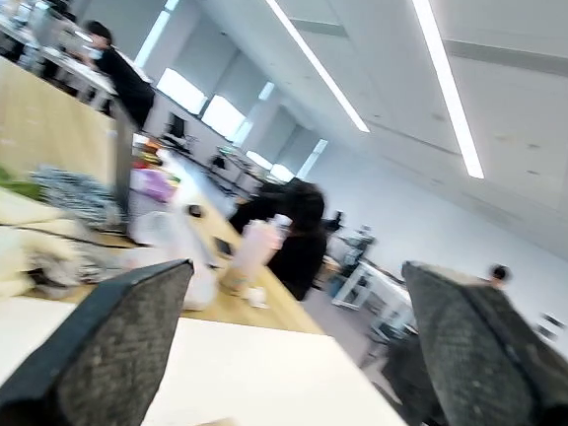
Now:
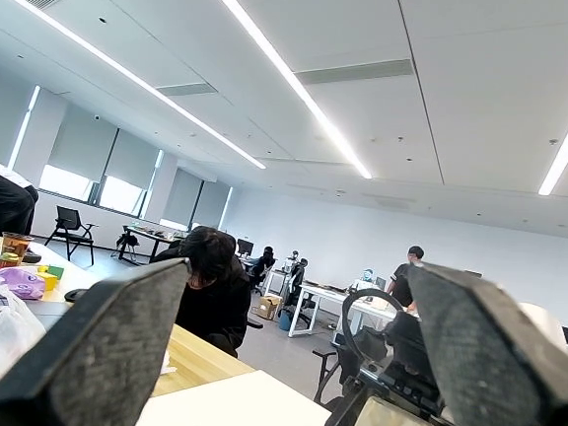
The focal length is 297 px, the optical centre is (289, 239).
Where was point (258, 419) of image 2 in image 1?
[323, 377]
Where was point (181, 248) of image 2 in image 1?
[282, 194]
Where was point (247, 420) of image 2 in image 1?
[314, 374]
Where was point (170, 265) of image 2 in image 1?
on the gripper
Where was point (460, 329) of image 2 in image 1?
on the gripper
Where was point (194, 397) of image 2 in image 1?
[279, 339]
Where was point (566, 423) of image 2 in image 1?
on the gripper
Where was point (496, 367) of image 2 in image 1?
on the gripper
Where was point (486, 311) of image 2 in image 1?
on the gripper
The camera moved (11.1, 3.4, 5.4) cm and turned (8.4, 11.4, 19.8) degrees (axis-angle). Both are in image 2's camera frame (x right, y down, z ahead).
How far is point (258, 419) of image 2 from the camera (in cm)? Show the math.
In image 1: (323, 377)
Lens distortion: small
With the camera's turn undone = (323, 377) rotated by (-8.4, -11.4, -19.8) degrees = (320, 419)
Parallax in x = 320 − 258 = 62 px
Pixels from centre = 320 − 289 = 31 px
Depth = (focal length × move right − pixels from centre × move ahead) / parallax = (297 × 11.1 − 31 × 5.4) / 62 = (3296.7 − 167.4) / 62 = 3129.3 / 62 = 50.5 cm
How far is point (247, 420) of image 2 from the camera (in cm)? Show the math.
In image 1: (314, 374)
Lens distortion: small
With the camera's turn undone = (314, 374) rotated by (-8.4, -11.4, -19.8) degrees = (311, 420)
Parallax in x = 311 − 247 = 64 px
Pixels from centre = 311 − 289 = 22 px
Depth = (focal length × move right − pixels from centre × move ahead) / parallax = (297 × 11.1 − 22 × 5.4) / 64 = (3296.7 − 118.8) / 64 = 3177.9 / 64 = 49.7 cm
